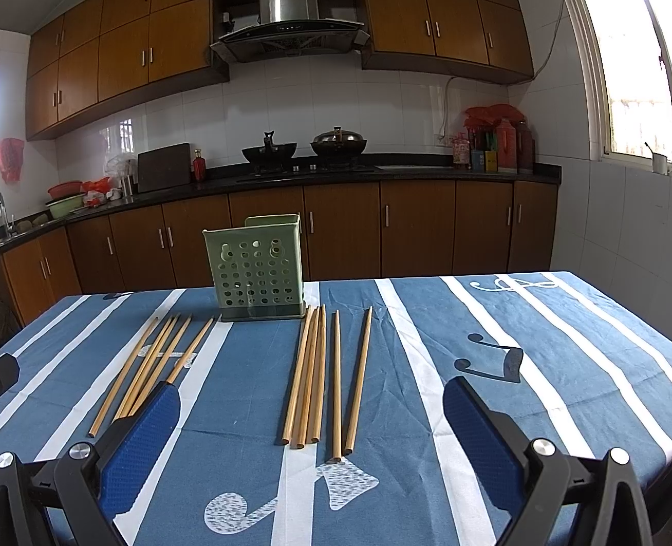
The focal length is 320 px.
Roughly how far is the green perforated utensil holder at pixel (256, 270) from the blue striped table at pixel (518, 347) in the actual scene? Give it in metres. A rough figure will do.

0.4 m

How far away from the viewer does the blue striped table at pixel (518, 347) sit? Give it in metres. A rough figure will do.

0.4 m

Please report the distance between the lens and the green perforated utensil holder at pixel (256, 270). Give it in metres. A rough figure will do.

0.4 m

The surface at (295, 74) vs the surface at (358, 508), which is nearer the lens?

The surface at (358, 508)

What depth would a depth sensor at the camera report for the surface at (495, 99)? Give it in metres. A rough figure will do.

1.9 m

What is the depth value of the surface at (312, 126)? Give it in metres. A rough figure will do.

1.9 m

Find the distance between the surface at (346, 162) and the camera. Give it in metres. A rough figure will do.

1.7 m

